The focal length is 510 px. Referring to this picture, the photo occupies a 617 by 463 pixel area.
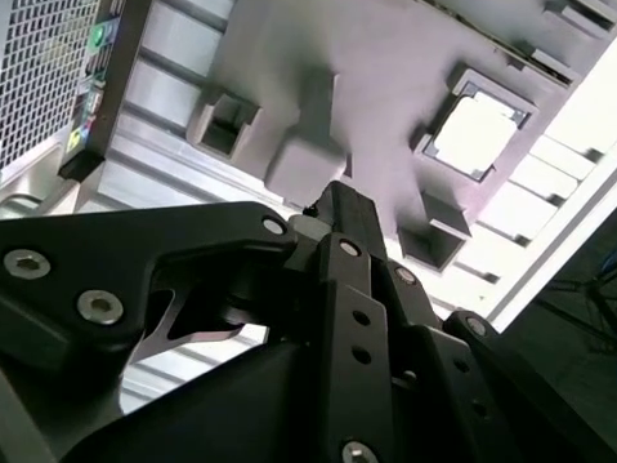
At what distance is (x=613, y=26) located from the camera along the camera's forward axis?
29.0cm

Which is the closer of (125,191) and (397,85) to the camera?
(397,85)

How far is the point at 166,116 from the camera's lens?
36.1 centimetres

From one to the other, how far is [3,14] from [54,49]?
0.059 metres

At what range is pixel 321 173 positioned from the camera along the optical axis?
8.62 inches

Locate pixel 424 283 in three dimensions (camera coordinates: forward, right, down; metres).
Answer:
(0.420, 0.096, 0.043)

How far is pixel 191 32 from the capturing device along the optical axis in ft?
1.090

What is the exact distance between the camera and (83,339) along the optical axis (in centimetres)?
6.9

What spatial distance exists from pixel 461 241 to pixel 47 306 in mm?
312

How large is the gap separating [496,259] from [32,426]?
15.31 inches

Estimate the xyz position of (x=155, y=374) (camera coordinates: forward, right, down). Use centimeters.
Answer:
(48.5, -14.7, 13.7)

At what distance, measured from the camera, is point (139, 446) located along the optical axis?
60mm

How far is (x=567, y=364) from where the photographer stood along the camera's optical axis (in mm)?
1520

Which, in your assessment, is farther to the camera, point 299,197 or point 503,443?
point 299,197

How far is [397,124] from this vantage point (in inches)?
13.76

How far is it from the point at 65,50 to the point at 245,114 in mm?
112

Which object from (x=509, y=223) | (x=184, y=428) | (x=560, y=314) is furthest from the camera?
(x=560, y=314)

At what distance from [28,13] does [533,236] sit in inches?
14.06

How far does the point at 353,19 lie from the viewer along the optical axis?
0.318 m

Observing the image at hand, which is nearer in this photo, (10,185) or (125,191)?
(10,185)

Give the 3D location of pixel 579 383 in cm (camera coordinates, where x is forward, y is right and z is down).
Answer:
(156.0, 84.0, 47.2)

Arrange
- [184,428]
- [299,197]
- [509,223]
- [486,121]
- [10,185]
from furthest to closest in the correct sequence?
1. [509,223]
2. [486,121]
3. [10,185]
4. [299,197]
5. [184,428]

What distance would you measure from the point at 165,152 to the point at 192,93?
5.0cm
